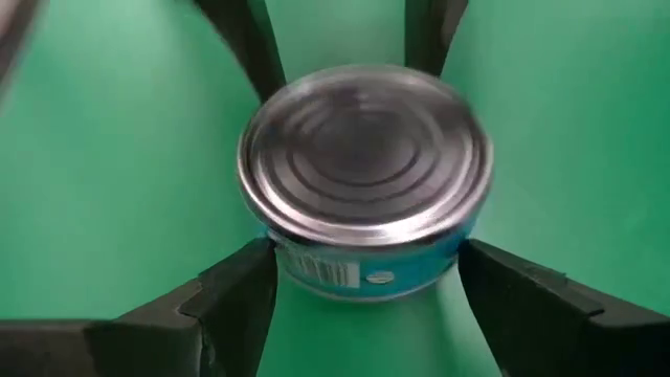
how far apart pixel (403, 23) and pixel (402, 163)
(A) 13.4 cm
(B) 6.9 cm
(A)
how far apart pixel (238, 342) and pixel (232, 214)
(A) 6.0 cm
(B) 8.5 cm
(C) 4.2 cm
(B)
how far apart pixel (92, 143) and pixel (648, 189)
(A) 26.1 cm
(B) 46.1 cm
(A)
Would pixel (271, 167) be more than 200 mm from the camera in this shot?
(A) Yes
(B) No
(B)
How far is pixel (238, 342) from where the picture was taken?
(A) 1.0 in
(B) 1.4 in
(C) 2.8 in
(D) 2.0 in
(C)
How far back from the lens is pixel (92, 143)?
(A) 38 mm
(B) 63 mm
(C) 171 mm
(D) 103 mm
(C)
